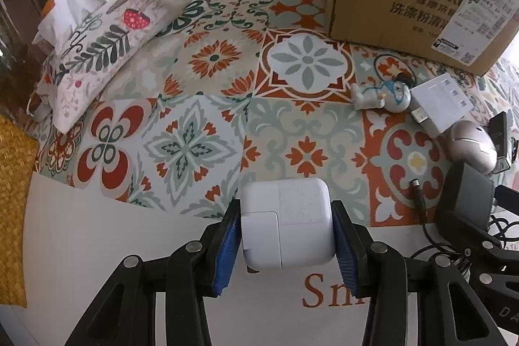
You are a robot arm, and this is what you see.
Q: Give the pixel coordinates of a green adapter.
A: I can't tell, because I don't see any green adapter.
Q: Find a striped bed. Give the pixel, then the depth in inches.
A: I can't find the striped bed in this picture.
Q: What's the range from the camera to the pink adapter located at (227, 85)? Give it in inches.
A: No pink adapter in view, so I can't say.
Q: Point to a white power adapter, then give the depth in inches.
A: (286, 222), 3.8 in
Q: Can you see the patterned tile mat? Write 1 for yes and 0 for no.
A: 1
